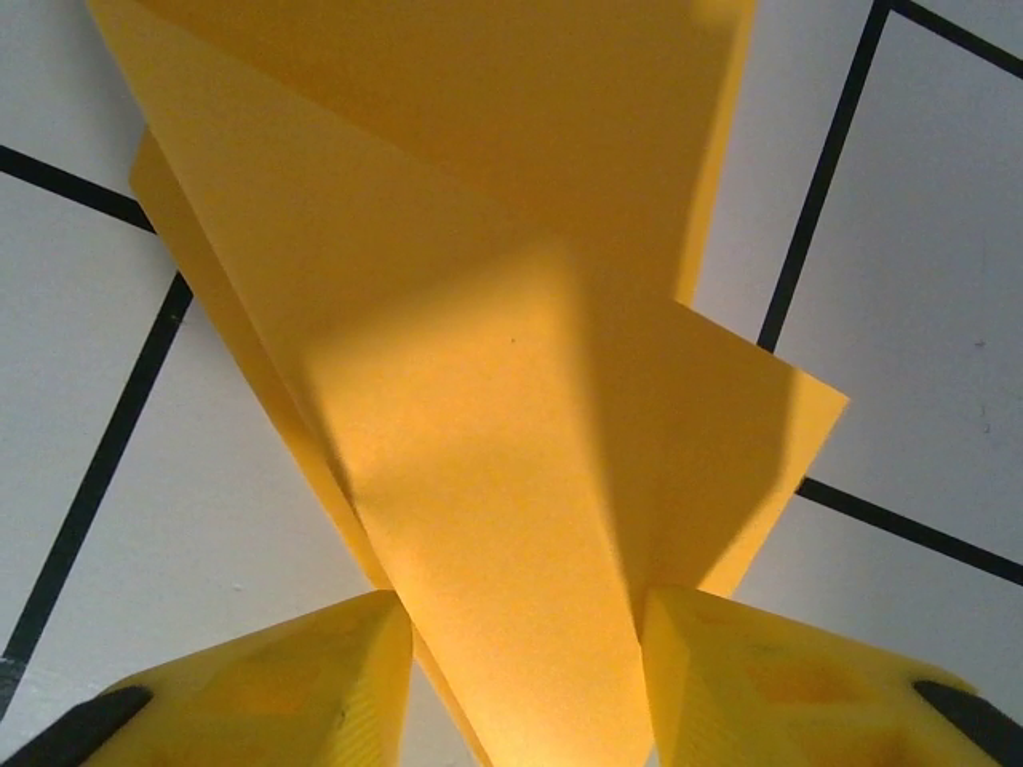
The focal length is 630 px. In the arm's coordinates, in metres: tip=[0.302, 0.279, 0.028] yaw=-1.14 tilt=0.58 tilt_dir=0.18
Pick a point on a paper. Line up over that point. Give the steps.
Paper: pixel (481, 400)
Going straight down, the gripper lands at: (516, 609)
Gap right in the image ~ -0.005 m
Gap up in the image ~ 0.034 m
Image right, in the arm's axes = (cos(yaw), sin(yaw)) = (cos(-1.14), sin(-1.14)) = (0.418, -0.909)
Image up, in the arm's axes = (-sin(yaw), cos(yaw)) = (0.909, 0.418)
Move = gap right * image right + gap up * image up = -0.005 * (0.418, -0.909) + 0.034 * (0.909, 0.418) = (0.029, 0.019) m
New position = tip + move = (0.302, 0.279) + (0.029, 0.019) = (0.331, 0.298) m
Length of the move = sqrt(0.029**2 + 0.019**2) = 0.035 m
Lined up already (within 0.02 m)? 0.035 >= 0.02, so no
